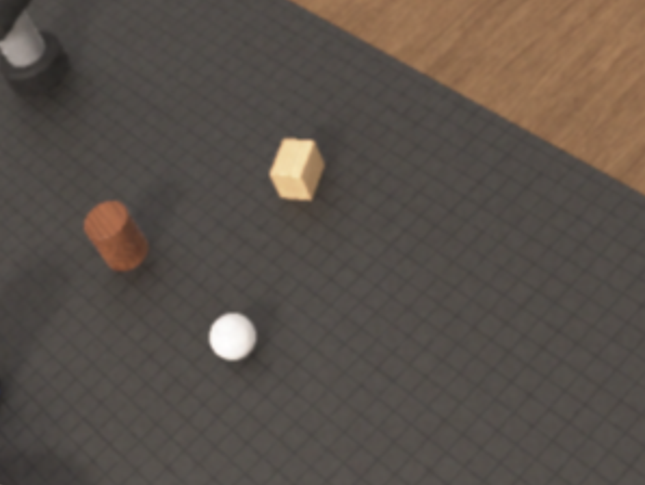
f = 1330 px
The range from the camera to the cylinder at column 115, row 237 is 3.9 ft.
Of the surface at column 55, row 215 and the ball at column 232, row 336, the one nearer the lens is the ball at column 232, row 336.
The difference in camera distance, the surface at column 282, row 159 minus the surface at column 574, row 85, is -2.9 ft.
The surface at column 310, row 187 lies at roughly 4.0 ft from the camera.
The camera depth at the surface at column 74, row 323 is 4.0 ft.
